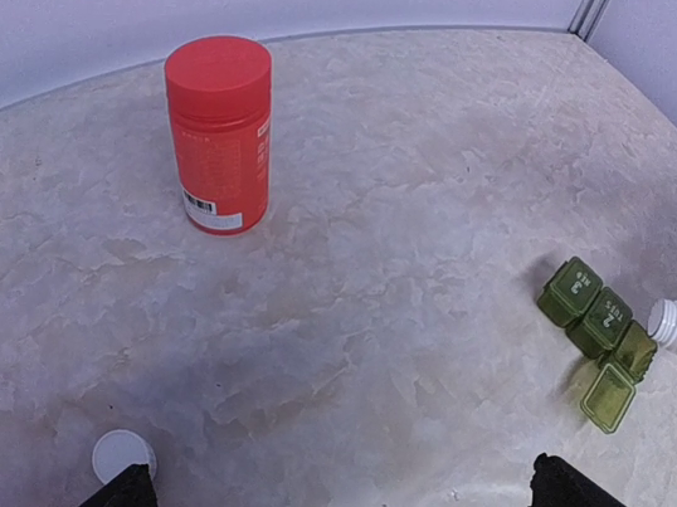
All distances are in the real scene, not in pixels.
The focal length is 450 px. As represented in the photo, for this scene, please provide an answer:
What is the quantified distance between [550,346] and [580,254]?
9.0 cm

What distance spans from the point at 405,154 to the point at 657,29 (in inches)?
21.66

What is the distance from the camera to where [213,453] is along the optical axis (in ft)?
0.630

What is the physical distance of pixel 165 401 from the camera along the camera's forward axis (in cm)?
20.2

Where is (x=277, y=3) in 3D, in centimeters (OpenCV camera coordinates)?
(-6.3, -25.9, 40.8)

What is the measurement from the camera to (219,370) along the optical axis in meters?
0.217

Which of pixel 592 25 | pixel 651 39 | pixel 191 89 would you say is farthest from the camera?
pixel 592 25

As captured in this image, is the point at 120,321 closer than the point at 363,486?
No

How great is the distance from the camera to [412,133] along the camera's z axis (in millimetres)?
346

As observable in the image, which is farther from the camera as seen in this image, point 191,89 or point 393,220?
point 393,220

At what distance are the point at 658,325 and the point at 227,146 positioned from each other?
259 millimetres

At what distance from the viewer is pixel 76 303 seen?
0.224 meters

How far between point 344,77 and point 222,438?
1.032 ft

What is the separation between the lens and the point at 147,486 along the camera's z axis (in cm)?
9.0

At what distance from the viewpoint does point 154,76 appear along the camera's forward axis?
350mm

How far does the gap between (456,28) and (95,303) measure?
0.538m

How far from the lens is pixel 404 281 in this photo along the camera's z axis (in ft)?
0.866

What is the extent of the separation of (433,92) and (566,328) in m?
0.244

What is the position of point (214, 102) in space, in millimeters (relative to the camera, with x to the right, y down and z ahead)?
(-54, -66, 183)

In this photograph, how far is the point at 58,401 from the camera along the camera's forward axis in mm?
191

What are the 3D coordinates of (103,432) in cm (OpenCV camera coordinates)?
(-11.7, 8.8, 18.8)

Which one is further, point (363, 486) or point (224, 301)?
point (224, 301)

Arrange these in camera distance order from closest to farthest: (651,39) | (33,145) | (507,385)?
(507,385) < (33,145) < (651,39)
